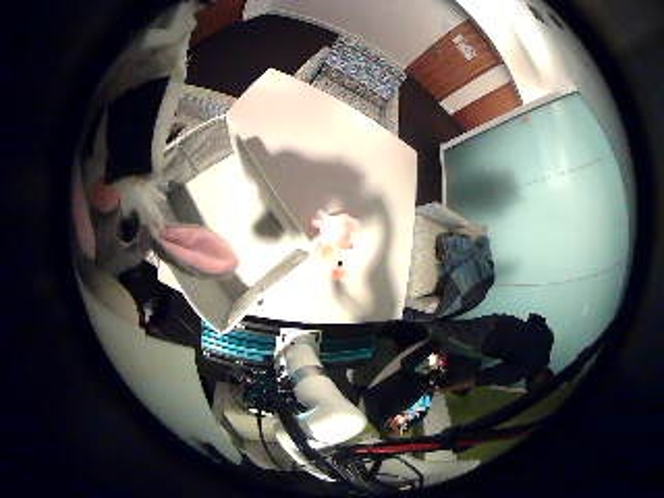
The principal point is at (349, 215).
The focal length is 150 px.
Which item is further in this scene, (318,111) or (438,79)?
(438,79)

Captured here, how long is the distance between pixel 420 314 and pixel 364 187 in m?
1.032

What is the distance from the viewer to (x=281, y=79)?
17.99 inches

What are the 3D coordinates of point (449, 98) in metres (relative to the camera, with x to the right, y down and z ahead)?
(2.762, -3.199, 3.299)

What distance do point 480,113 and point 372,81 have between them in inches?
180.53

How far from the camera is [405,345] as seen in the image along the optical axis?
1.474m

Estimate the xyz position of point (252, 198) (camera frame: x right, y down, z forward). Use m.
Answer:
(-0.259, -0.034, 0.359)

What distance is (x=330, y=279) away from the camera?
433mm

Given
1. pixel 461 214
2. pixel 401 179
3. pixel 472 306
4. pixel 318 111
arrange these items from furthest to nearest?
1. pixel 461 214
2. pixel 472 306
3. pixel 401 179
4. pixel 318 111

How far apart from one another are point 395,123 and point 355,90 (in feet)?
1.629

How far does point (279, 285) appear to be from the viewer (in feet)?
0.739

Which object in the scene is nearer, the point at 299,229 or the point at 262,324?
the point at 299,229

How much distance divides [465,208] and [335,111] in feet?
7.750

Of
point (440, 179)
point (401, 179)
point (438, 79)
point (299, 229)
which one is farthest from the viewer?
point (438, 79)

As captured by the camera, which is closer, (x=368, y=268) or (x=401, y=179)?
(x=368, y=268)

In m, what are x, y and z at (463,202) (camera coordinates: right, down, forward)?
(1.745, -0.139, 2.097)

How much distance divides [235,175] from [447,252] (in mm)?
1427

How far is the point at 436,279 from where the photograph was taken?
1.180 metres

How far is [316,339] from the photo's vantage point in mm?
398

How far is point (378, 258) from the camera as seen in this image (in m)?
0.530

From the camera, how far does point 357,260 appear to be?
0.489m

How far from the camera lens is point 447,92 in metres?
3.169

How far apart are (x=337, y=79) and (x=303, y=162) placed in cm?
114.2
